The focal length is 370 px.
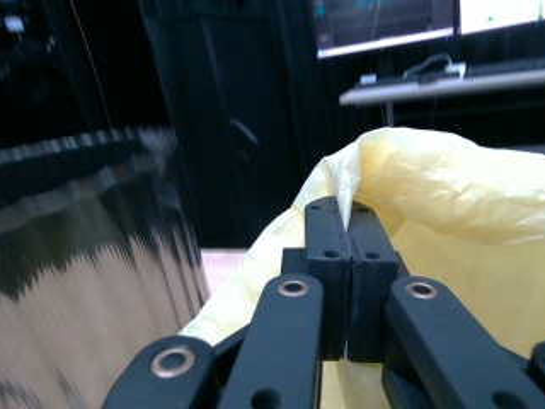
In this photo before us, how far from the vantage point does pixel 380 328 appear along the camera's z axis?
7.8 cm

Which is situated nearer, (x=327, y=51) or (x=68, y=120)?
(x=68, y=120)

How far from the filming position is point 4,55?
1.22m

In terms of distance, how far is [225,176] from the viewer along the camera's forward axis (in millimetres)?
1634

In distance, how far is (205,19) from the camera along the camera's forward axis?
1.44m

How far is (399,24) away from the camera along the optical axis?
60.41 inches

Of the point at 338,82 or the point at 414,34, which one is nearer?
the point at 414,34

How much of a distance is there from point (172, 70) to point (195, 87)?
0.344 ft

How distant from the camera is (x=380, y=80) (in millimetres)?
1584

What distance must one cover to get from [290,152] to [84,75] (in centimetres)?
107.5

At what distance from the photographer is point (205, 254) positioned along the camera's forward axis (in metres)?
0.64

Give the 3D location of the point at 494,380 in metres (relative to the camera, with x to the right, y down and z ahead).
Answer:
(0.030, 0.024, 0.048)

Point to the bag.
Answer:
(489, 222)

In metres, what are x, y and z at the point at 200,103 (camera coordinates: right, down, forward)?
(-0.295, -0.419, 1.557)

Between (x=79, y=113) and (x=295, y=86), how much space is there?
3.616ft

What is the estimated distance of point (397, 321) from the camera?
0.07m

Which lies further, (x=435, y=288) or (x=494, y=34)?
(x=494, y=34)

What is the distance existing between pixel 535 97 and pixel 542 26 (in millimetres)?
288
